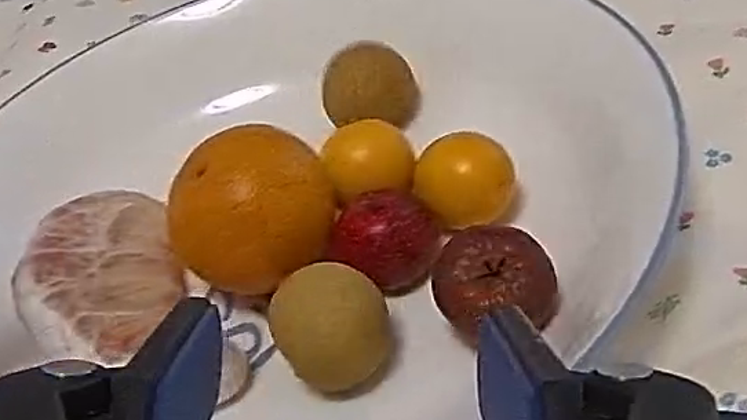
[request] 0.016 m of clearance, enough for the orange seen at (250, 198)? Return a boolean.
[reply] false
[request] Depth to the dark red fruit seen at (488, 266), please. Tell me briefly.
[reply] 0.210 m or so.
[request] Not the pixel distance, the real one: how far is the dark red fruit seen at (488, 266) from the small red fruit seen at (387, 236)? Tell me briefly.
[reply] 0.029 m or so.
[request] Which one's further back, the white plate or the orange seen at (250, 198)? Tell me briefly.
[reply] Looks like the white plate.
